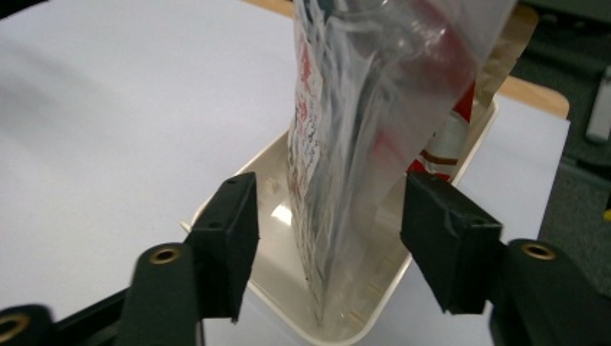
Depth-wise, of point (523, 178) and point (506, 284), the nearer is point (506, 284).
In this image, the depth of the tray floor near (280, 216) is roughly 0.28 metres.
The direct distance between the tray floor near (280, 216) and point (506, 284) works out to 0.23 metres.
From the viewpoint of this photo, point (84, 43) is 0.46 metres away.
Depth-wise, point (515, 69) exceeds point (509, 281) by 1.43 metres.
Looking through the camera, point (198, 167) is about 0.32 metres away.
